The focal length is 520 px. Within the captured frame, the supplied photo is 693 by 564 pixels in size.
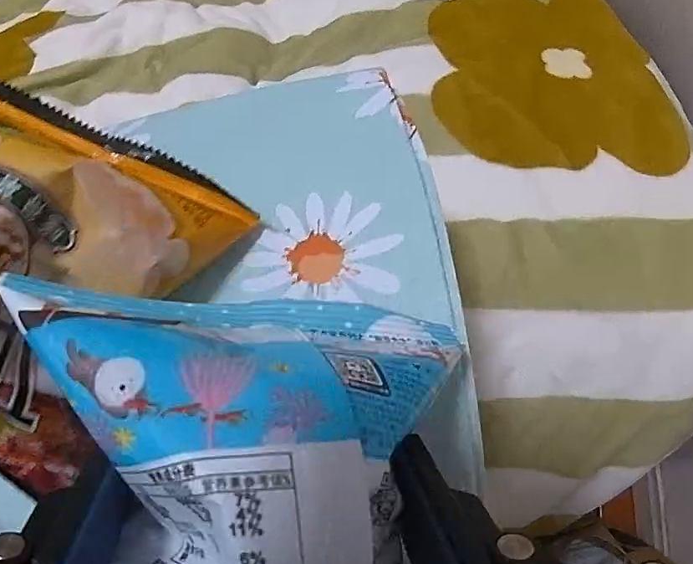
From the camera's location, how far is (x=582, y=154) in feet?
1.356

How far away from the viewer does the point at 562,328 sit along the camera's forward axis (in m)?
0.380

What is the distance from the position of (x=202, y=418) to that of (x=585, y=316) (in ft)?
1.213

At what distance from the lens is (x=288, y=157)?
0.199 metres

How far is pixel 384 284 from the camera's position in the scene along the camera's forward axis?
17.1 centimetres

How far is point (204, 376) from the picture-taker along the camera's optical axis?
0.272 feet

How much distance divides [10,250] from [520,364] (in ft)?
1.157

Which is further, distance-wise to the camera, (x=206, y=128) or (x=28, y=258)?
(x=206, y=128)

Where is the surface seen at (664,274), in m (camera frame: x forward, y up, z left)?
(0.379, 0.011, -0.274)

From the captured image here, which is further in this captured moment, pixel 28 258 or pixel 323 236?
pixel 323 236

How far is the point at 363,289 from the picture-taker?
170 millimetres

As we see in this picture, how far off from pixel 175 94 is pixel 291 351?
469 millimetres

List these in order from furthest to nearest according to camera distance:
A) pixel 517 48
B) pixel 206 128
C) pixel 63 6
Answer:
pixel 63 6 → pixel 517 48 → pixel 206 128

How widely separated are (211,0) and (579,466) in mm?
630

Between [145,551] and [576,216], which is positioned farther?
[576,216]

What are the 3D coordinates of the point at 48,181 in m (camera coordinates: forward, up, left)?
(0.126, 0.030, 0.083)

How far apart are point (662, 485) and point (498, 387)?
2.074ft

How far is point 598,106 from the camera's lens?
42.9 centimetres

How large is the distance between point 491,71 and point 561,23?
0.123 m

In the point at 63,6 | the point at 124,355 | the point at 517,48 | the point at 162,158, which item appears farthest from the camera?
the point at 63,6

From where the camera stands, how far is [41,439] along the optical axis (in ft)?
0.387

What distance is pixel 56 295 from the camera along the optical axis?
0.085 m

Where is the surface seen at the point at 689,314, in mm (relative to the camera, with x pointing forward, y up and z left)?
(373, -21, -300)
